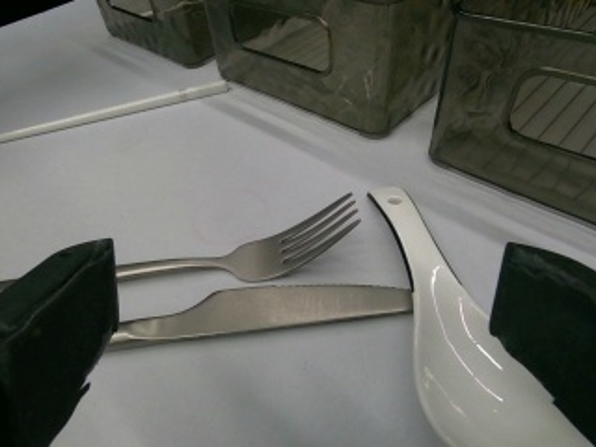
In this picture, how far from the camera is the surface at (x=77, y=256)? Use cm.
Looks like 7.5 centimetres.
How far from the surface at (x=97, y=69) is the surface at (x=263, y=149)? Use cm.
20.6 centimetres
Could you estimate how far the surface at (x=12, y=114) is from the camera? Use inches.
I'd say 11.8 inches.
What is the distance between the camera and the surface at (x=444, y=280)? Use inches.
The depth is 6.1 inches.
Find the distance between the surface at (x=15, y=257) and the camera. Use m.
Estimated at 0.195 metres.
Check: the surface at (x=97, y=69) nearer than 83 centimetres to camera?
Yes.
